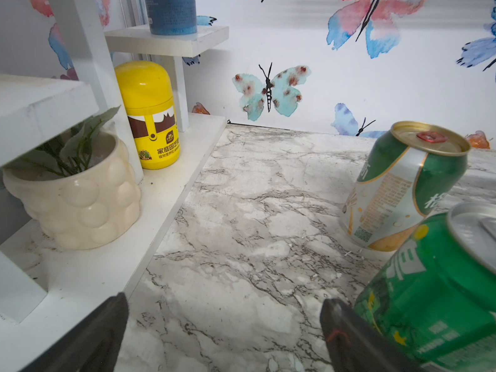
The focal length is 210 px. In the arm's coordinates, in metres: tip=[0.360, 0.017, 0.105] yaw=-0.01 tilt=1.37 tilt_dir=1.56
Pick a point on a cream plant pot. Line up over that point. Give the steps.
Cream plant pot: pixel (84, 207)
Going straight down, the gripper lands at: (222, 370)
Gap right in the picture ≈ -0.117 m
Gap up in the picture ≈ 0.086 m
Picture right, in the arm's axes = (cos(yaw), sin(yaw)) = (cos(-0.01), sin(-0.01)) = (1.000, -0.010)
Picture up, in the arm's axes = (-sin(yaw), cos(yaw)) = (0.010, 1.000)
Move = gap right · picture right + gap up · picture up = -0.117 · (1.000, -0.010) + 0.086 · (0.010, 1.000) = (-0.116, 0.087) m
Goal = tip + move = (0.360, 0.017) + (-0.116, 0.087) = (0.244, 0.104) m
Distance to move = √((-0.116)² + 0.087²) = 0.145 m
Lined up to begin with (within 0.02 m)? 0.145 ≥ 0.02, so no
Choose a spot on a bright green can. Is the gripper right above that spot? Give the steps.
Bright green can: pixel (439, 301)
Going straight down, the gripper lands at: (222, 370)
Gap right in the picture ≈ 0.110 m
Gap up in the picture ≈ 0.006 m
Picture right, in the arm's axes = (cos(yaw), sin(yaw)) = (cos(-0.01), sin(-0.01)) = (1.000, -0.010)
Picture up, in the arm's axes = (-sin(yaw), cos(yaw)) = (0.010, 1.000)
Move = gap right · picture right + gap up · picture up = 0.110 · (1.000, -0.010) + 0.006 · (0.010, 1.000) = (0.110, 0.005) m
Goal = tip + move = (0.360, 0.017) + (0.110, 0.005) = (0.470, 0.022) m
Distance to move = √(0.110² + 0.005²) = 0.110 m
Lined up (within 0.02 m)? 0.110 ≥ 0.02, so no
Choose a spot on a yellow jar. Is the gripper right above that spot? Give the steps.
Yellow jar: pixel (144, 81)
Going straight down, the gripper lands at: (222, 370)
Gap right in the picture ≈ -0.091 m
Gap up in the picture ≈ 0.218 m
Picture right, in the arm's axes = (cos(yaw), sin(yaw)) = (cos(-0.01), sin(-0.01)) = (1.000, -0.010)
Picture up, in the arm's axes = (-sin(yaw), cos(yaw)) = (0.010, 1.000)
Move = gap right · picture right + gap up · picture up = -0.091 · (1.000, -0.010) + 0.218 · (0.010, 1.000) = (-0.089, 0.219) m
Goal = tip + move = (0.360, 0.017) + (-0.089, 0.219) = (0.271, 0.236) m
Distance to move = √((-0.089)² + 0.219²) = 0.236 m
Lined up (within 0.02 m)? 0.236 ≥ 0.02, so no
